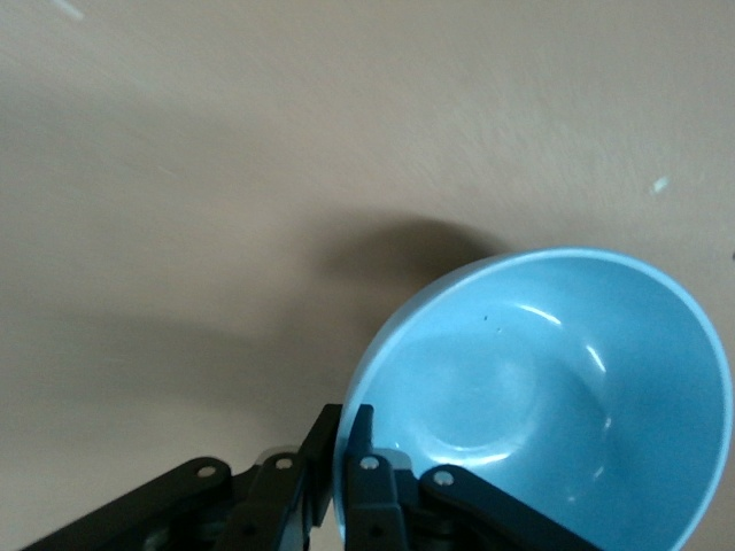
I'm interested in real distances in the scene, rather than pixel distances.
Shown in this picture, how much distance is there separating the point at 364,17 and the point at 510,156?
0.075 m

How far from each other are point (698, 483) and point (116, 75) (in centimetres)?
24.5

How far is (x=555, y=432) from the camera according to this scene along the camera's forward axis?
0.626 feet

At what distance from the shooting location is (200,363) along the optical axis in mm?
182

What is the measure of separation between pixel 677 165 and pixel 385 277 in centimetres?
13.4

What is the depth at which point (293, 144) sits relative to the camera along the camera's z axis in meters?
0.163

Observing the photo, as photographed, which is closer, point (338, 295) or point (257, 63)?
point (257, 63)

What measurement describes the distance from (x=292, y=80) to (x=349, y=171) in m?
0.037

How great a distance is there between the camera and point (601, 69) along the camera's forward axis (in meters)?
0.172

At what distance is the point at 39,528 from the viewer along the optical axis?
19.3 centimetres

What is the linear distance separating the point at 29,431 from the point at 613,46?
278 mm

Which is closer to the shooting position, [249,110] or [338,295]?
[249,110]

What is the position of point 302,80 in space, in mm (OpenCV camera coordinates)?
(-24, -71, 157)

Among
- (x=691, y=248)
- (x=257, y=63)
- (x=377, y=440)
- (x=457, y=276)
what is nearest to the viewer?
(x=457, y=276)

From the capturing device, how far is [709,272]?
0.681ft

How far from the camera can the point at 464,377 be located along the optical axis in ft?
0.609

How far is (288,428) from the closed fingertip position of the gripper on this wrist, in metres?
0.042

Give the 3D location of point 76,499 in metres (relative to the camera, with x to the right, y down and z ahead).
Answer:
(-0.128, 0.095, 0.191)

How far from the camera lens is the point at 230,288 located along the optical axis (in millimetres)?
175

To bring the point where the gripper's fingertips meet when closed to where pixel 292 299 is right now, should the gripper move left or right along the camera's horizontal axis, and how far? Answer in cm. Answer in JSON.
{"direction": "left", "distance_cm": 2.1}

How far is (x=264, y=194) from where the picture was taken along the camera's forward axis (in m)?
0.167

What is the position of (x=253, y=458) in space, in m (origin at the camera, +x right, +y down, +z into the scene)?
(-0.053, 0.080, 0.198)

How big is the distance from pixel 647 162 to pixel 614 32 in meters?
0.054

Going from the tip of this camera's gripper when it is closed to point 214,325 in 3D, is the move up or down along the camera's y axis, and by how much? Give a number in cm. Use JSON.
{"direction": "up", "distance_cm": 4.4}

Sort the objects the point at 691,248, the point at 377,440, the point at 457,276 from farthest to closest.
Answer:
the point at 691,248
the point at 377,440
the point at 457,276

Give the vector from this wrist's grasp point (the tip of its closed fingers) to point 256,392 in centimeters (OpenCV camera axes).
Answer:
(-3.8, -1.5, 2.5)

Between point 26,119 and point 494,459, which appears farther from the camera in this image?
point 494,459
